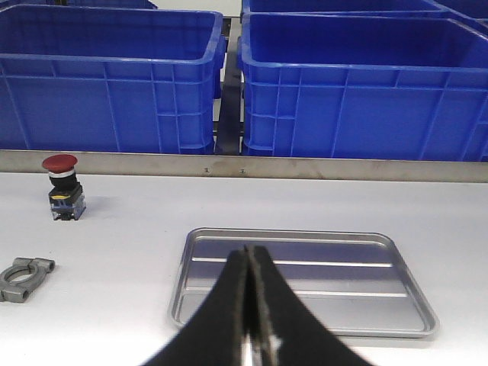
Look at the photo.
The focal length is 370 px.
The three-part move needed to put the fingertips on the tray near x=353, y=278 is 0.11 meters right, 0.16 meters down and 0.23 meters forward.
